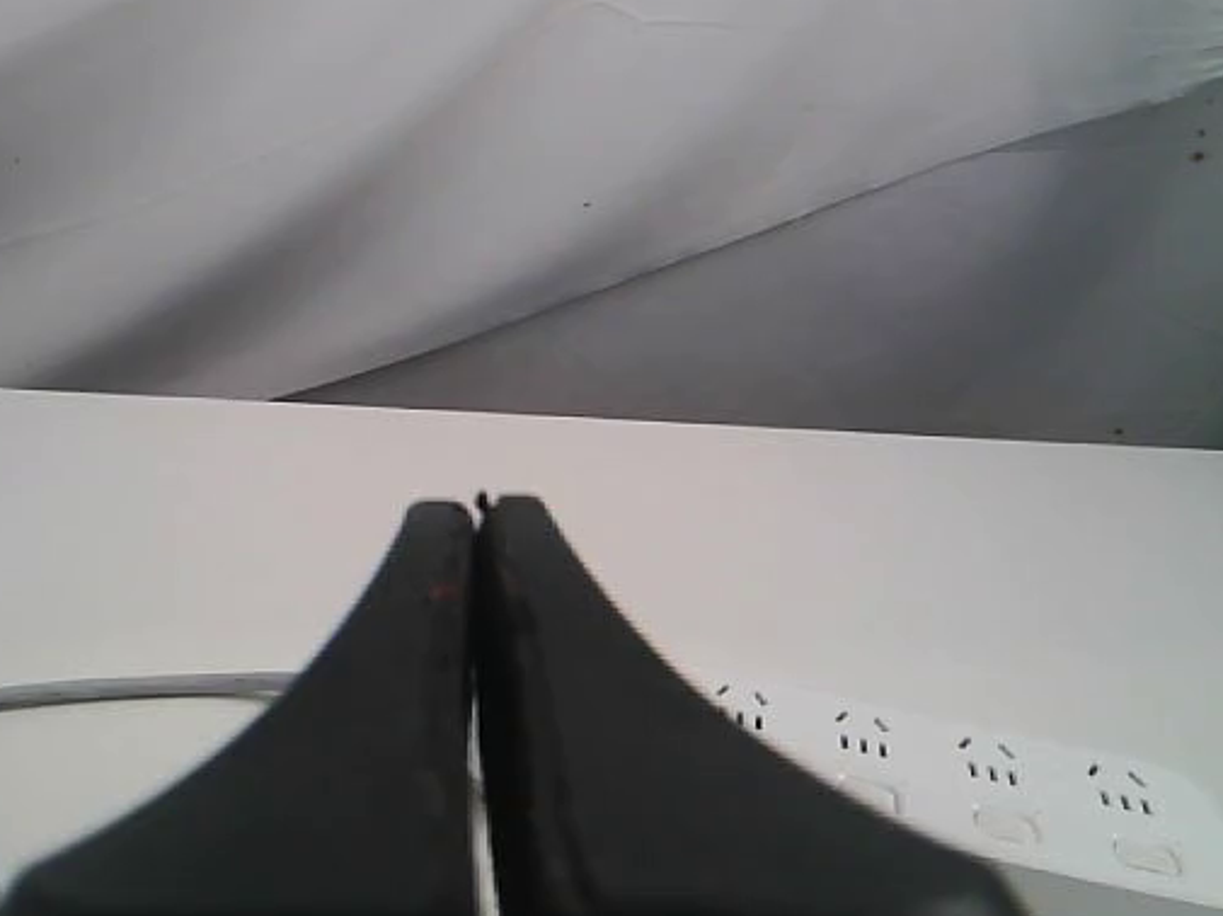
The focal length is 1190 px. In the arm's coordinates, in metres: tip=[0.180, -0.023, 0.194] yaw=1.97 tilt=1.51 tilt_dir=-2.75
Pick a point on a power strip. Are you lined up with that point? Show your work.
Power strip: at (1001, 793)
Spot straight below the gripper: below the image
Gap right in the image ≈ 0.195 m
Gap up in the image ≈ 0.197 m
Image right, in the arm's axes = (cos(yaw), sin(yaw)) = (cos(1.97), sin(1.97)) = (-0.389, 0.921)
Image up, in the arm's axes = (-sin(yaw), cos(yaw)) = (-0.921, -0.389)
Move = gap right * image right + gap up * image up = 0.195 * (-0.389, 0.921) + 0.197 * (-0.921, -0.389) = (-0.257, 0.103) m
New position = tip + move = (0.180, -0.023) + (-0.257, 0.103) = (-0.077, 0.080) m
Distance to move = sqrt((-0.257)^2 + 0.103^2) = 0.277 m
Lined up (within 0.02 m)? 0.277 >= 0.02, so no
